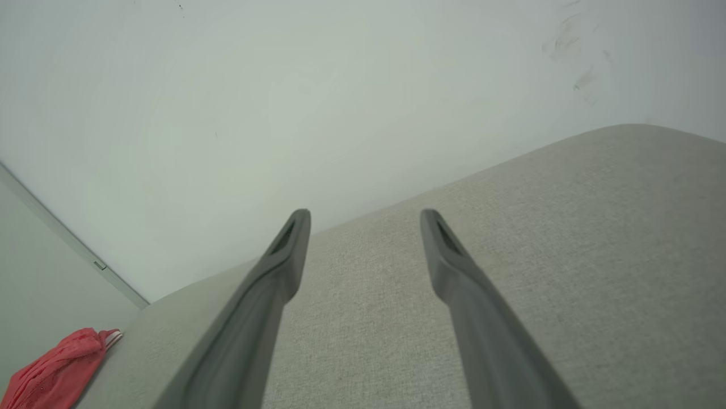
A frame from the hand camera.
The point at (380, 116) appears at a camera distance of 23 in.
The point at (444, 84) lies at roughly 22 in from the camera.
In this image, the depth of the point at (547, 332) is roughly 8 in.
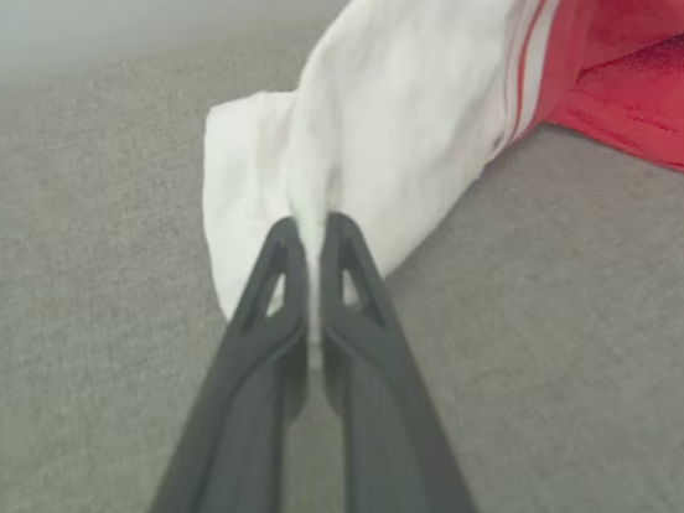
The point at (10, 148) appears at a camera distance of 9 in.
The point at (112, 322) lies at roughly 7 in from the camera.
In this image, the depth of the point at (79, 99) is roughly 10 in.
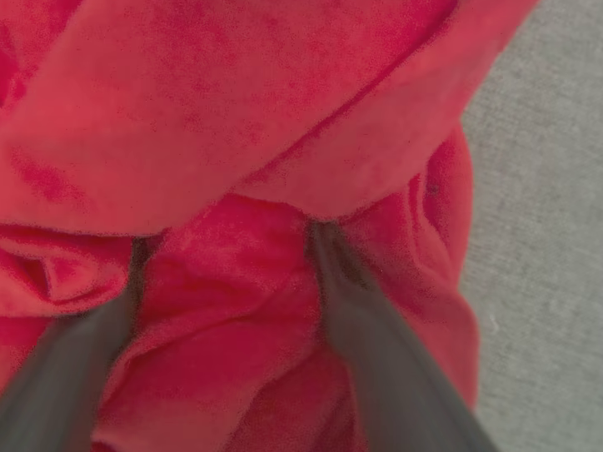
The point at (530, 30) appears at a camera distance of 4 in.
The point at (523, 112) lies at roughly 4 in from the camera.
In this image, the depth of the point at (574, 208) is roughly 4 in.
